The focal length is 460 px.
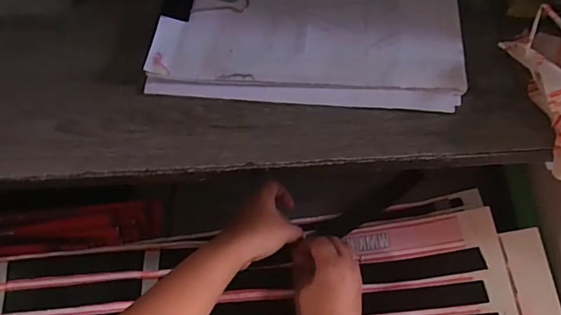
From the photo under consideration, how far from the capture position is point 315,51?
1.068 feet

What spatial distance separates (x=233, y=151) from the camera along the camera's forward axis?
29.9 cm

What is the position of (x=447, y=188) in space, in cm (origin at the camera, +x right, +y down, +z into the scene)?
(20.9, 3.9, 56.3)

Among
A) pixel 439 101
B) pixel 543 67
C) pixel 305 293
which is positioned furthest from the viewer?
pixel 305 293

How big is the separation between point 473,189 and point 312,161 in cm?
34.2

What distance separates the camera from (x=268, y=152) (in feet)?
0.974

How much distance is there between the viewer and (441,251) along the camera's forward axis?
519mm

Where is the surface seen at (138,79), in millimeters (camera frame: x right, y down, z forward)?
(-101, -55, 331)

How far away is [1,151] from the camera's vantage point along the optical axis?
0.318 m

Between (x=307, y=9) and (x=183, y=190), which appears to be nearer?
(x=307, y=9)

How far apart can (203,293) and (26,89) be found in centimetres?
22.1

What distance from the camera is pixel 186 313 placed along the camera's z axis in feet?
1.298

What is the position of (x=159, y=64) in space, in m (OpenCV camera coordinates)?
(-0.083, -0.064, 0.321)

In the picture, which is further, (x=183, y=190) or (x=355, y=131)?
(x=183, y=190)

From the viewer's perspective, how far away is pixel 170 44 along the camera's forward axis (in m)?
0.332

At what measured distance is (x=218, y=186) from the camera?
1.992 feet

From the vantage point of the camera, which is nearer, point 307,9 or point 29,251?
point 307,9

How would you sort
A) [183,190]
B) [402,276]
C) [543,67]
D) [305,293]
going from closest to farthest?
[543,67] < [305,293] < [402,276] < [183,190]

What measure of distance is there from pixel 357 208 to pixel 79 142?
34.5cm

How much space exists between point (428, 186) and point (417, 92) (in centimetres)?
28.9

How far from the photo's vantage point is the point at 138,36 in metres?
0.344

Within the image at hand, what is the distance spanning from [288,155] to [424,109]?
9.6 centimetres

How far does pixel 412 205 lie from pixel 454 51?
29.1 centimetres
